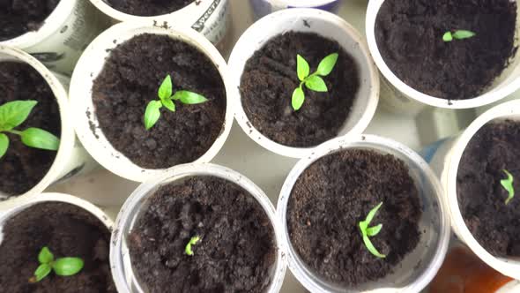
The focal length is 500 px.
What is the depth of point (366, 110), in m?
0.232
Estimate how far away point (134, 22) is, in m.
0.230
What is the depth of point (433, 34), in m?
0.249
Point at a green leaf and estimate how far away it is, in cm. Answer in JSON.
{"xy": [40, 138], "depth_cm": 22.1}
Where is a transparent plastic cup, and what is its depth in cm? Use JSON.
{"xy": [325, 31], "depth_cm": 24.8}
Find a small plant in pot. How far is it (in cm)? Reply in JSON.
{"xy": [150, 100], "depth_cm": 23.9}
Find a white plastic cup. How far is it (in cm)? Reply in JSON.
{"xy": [89, 112], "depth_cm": 23.4}
